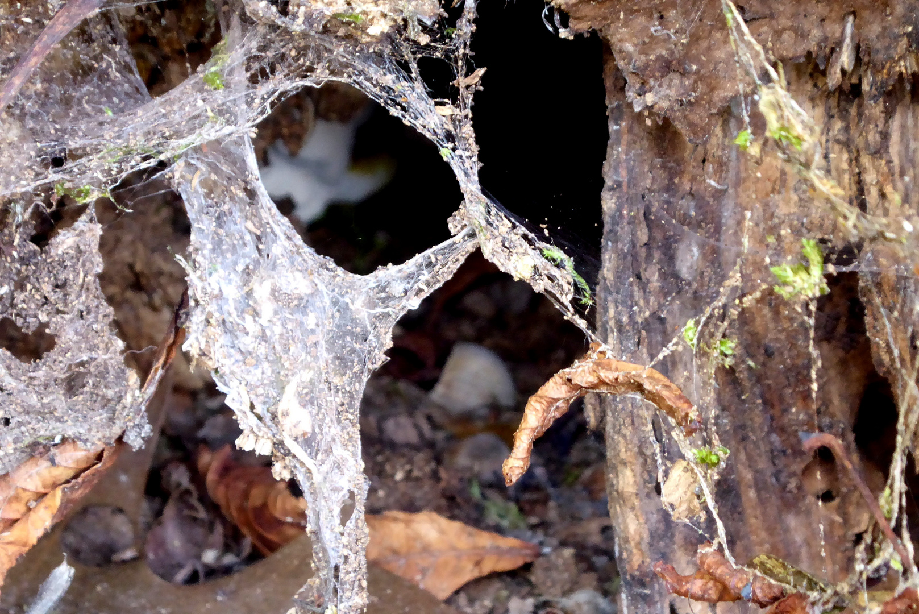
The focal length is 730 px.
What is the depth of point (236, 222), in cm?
22.6
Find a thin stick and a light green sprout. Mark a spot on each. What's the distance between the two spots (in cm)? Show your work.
Thin stick: pixel (861, 486), depth: about 16.6 cm
Light green sprout: pixel (803, 274), depth: about 17.7 cm
Offset across the image: about 4.9 cm
Depth offset = 17.7 - 16.6 = 1.1 cm
Distance = sqrt(offset across the image^2 + depth offset^2) = sqrt(4.9^2 + 1.1^2) = 5.0 cm
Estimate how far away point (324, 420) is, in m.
0.222
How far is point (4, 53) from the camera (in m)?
0.201
